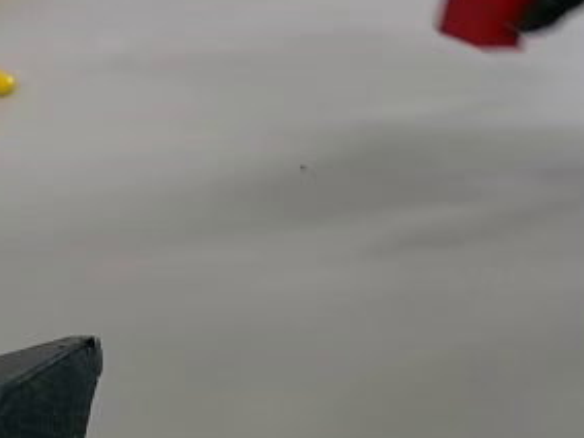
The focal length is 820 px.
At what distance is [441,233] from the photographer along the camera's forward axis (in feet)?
1.22

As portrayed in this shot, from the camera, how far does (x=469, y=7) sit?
404mm

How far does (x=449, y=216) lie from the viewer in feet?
1.26

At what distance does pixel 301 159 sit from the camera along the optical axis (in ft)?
1.44

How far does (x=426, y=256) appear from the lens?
1.159ft

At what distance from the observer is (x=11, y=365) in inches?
3.36
